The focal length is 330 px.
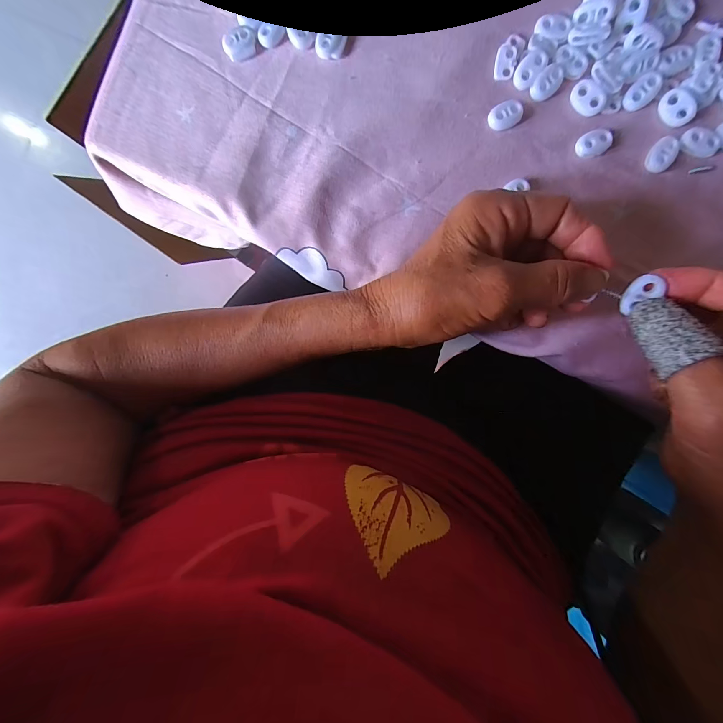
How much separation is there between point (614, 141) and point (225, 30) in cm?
27.1

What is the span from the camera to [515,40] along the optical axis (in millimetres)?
212

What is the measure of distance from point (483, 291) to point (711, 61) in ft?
0.740

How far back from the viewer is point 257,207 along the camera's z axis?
22.8 centimetres

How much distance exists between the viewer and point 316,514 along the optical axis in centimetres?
12.1

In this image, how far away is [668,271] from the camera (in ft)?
0.543

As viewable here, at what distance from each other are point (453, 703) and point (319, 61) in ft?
1.092

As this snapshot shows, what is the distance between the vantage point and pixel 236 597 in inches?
3.63

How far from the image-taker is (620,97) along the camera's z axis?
0.209m

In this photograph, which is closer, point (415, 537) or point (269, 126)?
point (415, 537)

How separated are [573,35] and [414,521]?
0.989ft

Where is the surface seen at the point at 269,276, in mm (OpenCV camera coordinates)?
(-92, -85, 327)

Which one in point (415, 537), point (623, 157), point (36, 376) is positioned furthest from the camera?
point (623, 157)

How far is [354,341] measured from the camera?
184mm

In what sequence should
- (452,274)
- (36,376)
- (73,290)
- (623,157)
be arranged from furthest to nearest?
1. (73,290)
2. (623,157)
3. (36,376)
4. (452,274)

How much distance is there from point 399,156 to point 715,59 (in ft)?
0.659

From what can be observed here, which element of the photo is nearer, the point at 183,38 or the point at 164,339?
the point at 164,339

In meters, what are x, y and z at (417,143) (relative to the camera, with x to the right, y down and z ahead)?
(0.038, -0.147, 0.219)

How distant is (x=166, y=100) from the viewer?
0.229 meters

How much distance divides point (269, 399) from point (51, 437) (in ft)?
0.381

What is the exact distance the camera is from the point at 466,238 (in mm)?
164

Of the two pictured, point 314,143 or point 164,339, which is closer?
point 164,339

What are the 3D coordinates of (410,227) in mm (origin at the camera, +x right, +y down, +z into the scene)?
(34, -92, 224)
